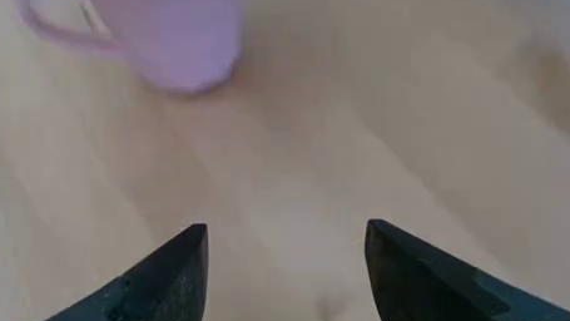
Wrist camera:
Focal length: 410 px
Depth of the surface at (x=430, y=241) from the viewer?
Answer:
Maybe 9.0 inches.
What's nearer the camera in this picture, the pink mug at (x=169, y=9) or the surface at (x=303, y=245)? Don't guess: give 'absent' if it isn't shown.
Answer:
The nearer one is the pink mug at (x=169, y=9).
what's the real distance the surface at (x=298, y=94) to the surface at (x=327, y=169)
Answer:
~2.1 inches
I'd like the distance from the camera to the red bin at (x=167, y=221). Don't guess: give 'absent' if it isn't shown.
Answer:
absent
